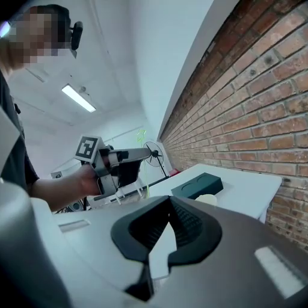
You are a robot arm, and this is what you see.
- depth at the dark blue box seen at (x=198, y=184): 15.9 in
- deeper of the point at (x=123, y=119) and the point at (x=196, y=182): The point at (x=123, y=119)
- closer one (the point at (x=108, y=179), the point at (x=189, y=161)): The point at (x=108, y=179)
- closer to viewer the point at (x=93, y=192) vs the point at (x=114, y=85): The point at (x=93, y=192)
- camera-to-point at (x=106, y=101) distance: 101.6 in
